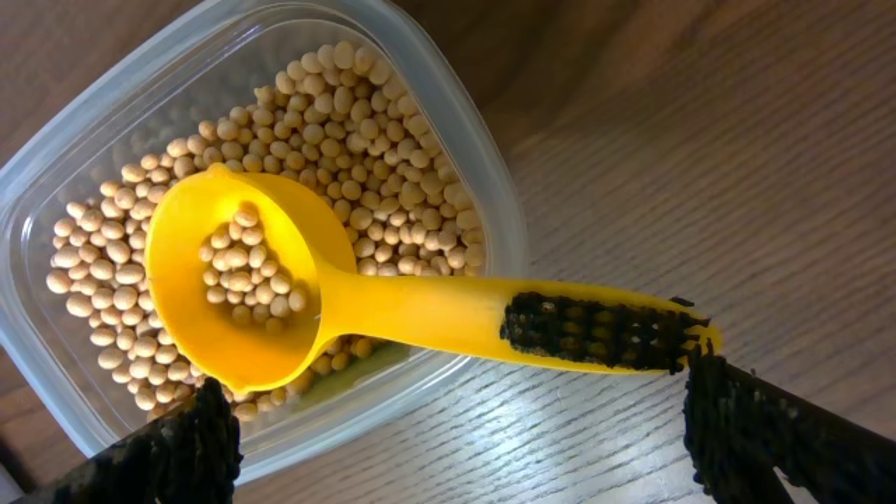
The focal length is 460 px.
The horizontal offset in the image from the tool tip to the yellow scoop is 0.003 m to the left.
